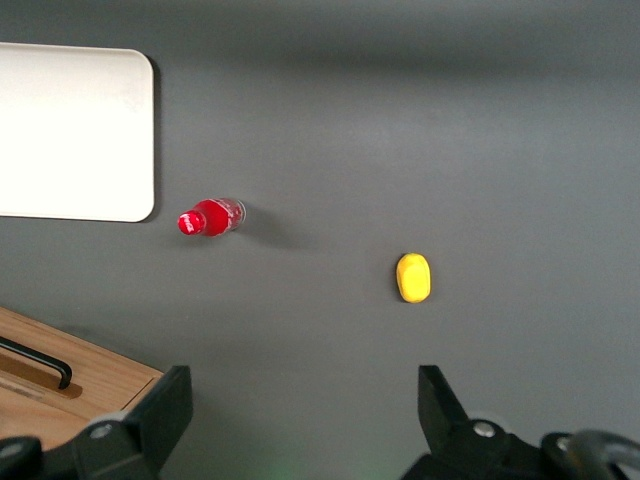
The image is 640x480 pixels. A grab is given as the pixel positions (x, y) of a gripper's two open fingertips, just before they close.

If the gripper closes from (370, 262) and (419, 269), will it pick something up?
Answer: No

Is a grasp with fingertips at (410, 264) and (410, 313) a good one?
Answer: No

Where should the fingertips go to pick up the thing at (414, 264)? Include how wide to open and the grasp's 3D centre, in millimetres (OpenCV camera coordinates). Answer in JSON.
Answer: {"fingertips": [[389, 276], [432, 275]], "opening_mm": 70, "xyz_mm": [141, 58, 632]}

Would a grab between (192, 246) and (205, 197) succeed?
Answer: Yes

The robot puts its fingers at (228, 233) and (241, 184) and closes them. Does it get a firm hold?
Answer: No

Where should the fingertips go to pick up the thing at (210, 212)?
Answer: [[199, 200], [210, 239]]

